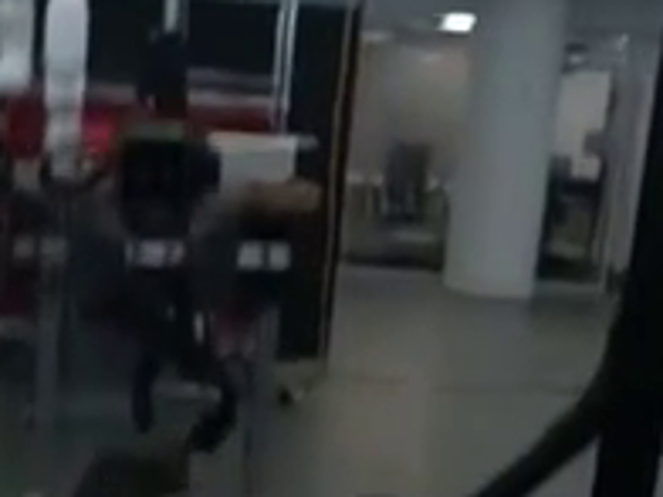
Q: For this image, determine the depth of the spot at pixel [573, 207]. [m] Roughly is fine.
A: 5.4
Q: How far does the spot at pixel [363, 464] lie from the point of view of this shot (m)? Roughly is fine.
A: 3.5
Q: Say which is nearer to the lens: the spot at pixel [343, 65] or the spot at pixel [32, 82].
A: spot at pixel [32, 82]
